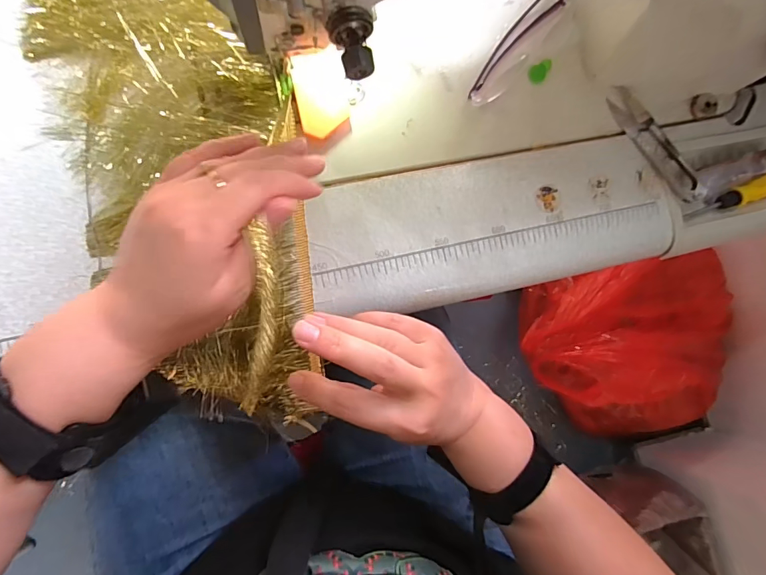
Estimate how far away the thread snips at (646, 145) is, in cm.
38.2
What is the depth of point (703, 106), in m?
0.39
